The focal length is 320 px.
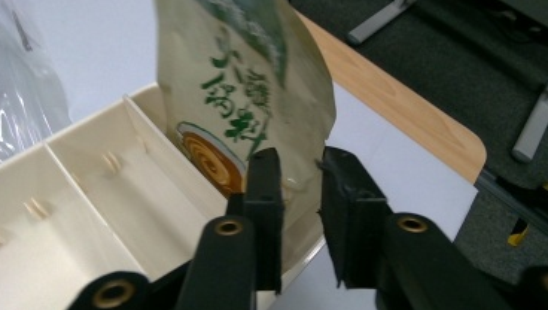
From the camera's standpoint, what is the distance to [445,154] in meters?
0.317

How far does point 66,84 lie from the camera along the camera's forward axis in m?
0.257

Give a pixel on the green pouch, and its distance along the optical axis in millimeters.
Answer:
(247, 85), 153 millimeters

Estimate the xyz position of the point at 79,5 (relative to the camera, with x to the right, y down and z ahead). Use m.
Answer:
(-0.183, -0.141, 0.301)

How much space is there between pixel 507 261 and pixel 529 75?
95.1 cm

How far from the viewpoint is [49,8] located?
29.2 cm

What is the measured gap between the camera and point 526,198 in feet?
3.565

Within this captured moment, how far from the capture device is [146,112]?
0.705 feet

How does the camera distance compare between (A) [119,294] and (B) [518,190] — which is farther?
(B) [518,190]

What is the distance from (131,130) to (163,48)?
0.221 feet

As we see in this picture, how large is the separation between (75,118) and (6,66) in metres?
0.068

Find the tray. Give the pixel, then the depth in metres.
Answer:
(69, 219), 0.203 metres

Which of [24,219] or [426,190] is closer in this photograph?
[24,219]

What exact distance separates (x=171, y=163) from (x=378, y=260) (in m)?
0.158

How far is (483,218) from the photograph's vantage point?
3.559ft

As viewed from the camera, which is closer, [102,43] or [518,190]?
[102,43]

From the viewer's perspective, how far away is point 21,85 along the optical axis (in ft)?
0.787

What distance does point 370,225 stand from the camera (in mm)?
75

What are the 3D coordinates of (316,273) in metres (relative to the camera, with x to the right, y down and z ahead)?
(0.029, 0.081, 0.222)
